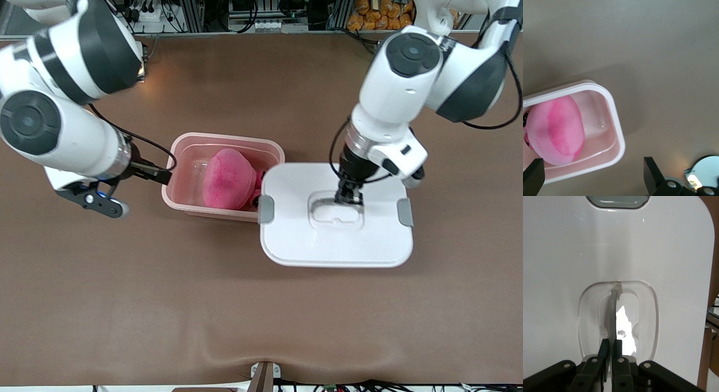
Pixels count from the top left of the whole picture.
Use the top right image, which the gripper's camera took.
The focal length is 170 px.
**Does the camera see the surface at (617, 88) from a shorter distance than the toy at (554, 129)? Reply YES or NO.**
NO

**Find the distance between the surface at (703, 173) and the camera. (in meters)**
0.664

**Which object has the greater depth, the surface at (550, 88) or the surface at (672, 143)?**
surface at (672, 143)

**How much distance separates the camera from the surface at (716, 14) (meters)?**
0.503

